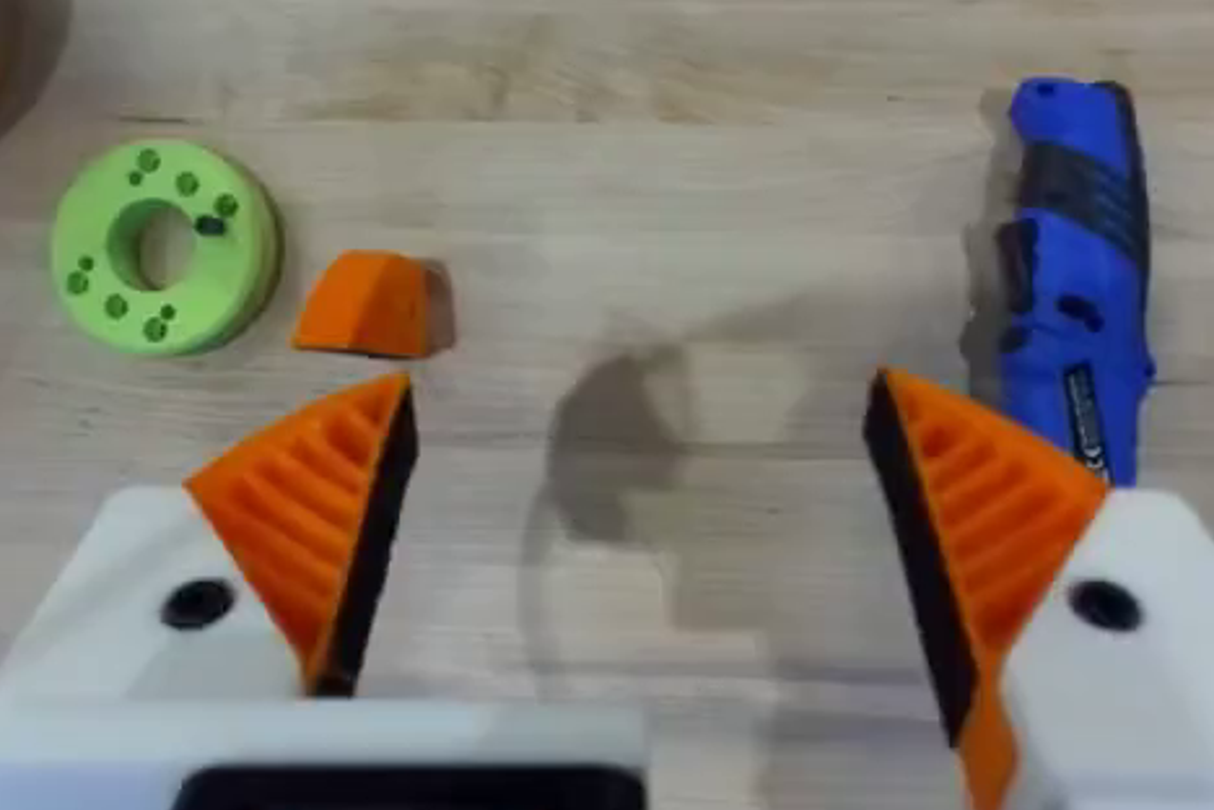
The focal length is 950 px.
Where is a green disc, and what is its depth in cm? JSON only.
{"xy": [154, 177], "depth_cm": 38.4}
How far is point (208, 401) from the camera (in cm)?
40.0
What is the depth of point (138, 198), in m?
0.384
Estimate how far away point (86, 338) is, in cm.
40.4
